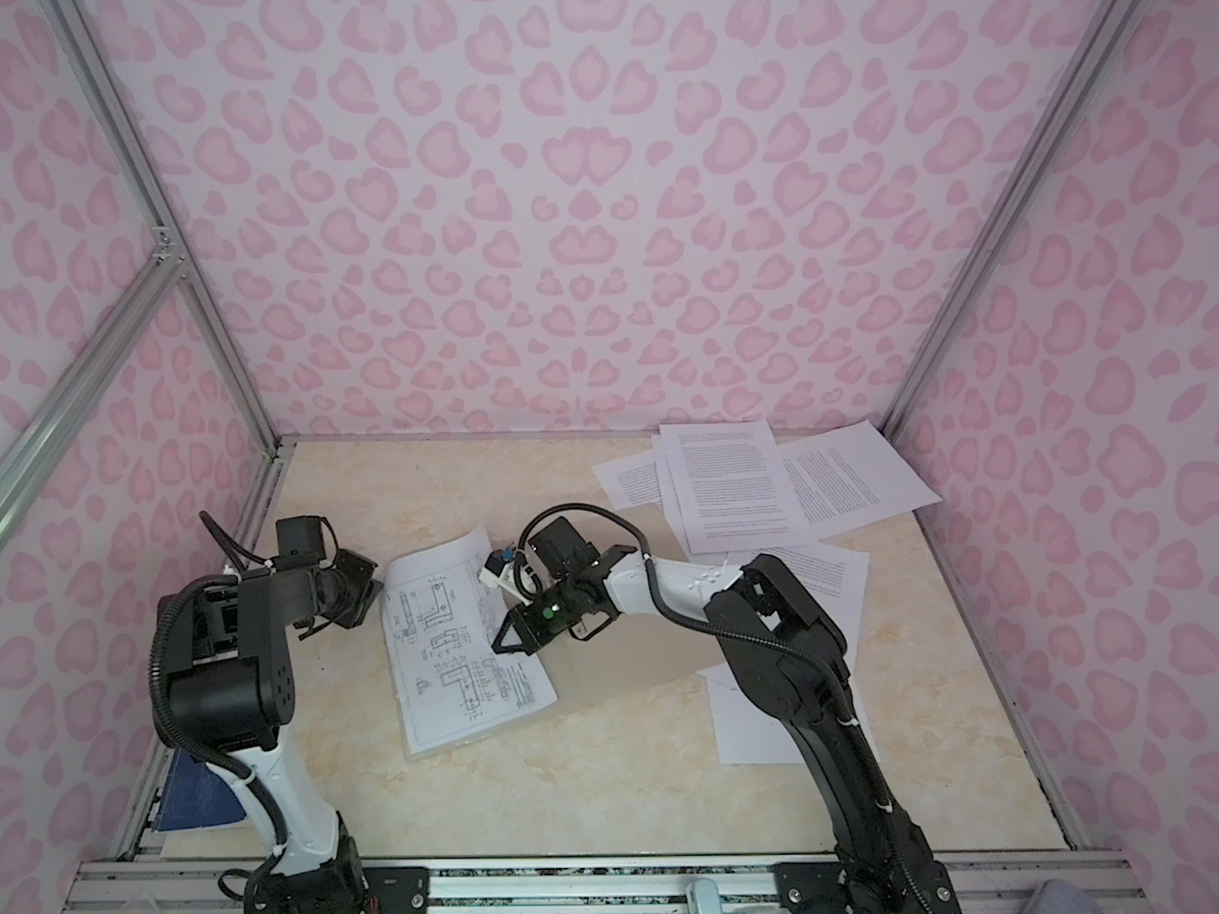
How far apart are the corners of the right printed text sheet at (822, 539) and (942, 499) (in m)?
0.245
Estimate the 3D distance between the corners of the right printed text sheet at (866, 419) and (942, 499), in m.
0.204
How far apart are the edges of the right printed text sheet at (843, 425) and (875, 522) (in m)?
0.209
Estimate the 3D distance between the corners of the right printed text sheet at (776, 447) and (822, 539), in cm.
20.4
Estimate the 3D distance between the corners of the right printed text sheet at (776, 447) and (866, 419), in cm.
20.0
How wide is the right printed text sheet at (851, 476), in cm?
22.9
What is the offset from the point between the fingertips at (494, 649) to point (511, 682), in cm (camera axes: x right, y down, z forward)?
2.6, 4.1, -2.2
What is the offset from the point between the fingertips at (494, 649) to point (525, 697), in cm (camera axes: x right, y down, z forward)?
4.7, 5.8, -3.7
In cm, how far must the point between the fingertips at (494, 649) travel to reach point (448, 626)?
8.3
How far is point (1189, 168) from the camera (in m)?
0.687
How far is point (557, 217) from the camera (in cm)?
95.3
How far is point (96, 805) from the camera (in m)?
0.809
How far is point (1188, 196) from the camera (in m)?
0.694
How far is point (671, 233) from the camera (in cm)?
97.4
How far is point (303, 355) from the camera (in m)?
1.124
